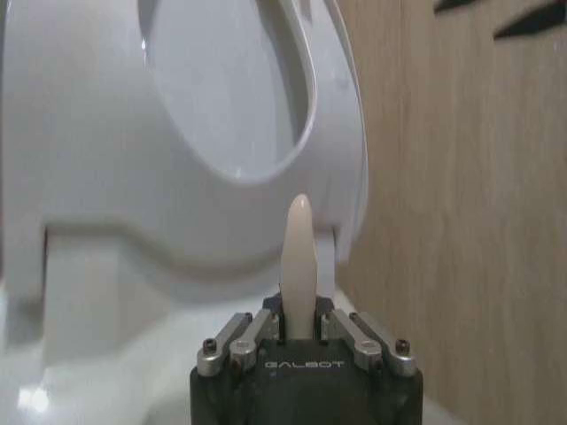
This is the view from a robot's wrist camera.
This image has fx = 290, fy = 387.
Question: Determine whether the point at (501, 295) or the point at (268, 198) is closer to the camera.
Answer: the point at (268, 198)

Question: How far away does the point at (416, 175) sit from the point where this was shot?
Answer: 66.8 cm

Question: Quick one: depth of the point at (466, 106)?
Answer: 58.7 cm

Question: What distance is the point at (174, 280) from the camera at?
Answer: 28.4 cm

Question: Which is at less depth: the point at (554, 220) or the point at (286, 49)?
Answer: the point at (286, 49)

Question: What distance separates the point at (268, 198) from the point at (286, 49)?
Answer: 18.5 cm

